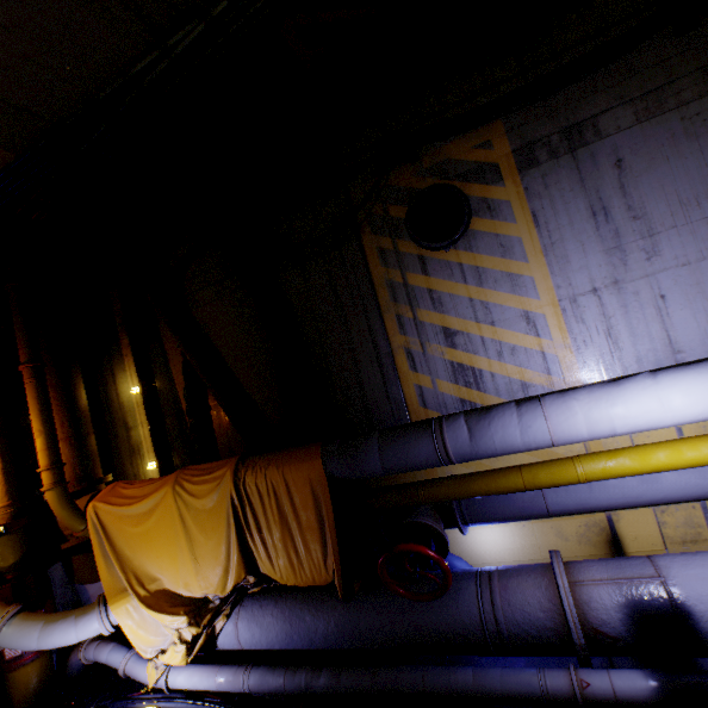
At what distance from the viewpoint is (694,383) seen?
117 inches

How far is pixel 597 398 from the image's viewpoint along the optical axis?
3.23 m

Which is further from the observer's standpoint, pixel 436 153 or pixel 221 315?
pixel 221 315

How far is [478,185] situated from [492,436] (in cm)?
309

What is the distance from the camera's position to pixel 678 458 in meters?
3.10

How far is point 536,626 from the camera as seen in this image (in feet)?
11.0

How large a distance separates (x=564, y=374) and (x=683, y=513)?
1837 mm

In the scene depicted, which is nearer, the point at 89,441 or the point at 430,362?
the point at 430,362

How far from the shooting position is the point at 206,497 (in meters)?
4.75

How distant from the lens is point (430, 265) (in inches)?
194

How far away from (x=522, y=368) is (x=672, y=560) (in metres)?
2.20

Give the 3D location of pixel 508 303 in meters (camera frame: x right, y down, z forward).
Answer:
(1.87, -0.61, 4.57)

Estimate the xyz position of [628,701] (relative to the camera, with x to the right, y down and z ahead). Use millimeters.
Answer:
(2024, 2558, 2756)

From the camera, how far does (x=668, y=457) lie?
10.3 feet

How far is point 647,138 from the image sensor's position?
4020 mm

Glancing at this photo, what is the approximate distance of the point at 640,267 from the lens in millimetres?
4063

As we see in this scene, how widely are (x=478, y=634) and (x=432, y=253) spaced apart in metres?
4.17

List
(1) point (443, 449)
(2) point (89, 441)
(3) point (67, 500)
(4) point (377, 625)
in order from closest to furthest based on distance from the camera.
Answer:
(1) point (443, 449)
(4) point (377, 625)
(3) point (67, 500)
(2) point (89, 441)

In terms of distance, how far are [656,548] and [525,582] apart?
172 cm

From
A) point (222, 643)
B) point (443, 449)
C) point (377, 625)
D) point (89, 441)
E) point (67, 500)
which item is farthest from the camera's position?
point (89, 441)

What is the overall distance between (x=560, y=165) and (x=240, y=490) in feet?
17.5

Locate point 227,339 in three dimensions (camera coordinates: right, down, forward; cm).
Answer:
(-204, -24, 618)

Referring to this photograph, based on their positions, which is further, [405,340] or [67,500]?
[67,500]
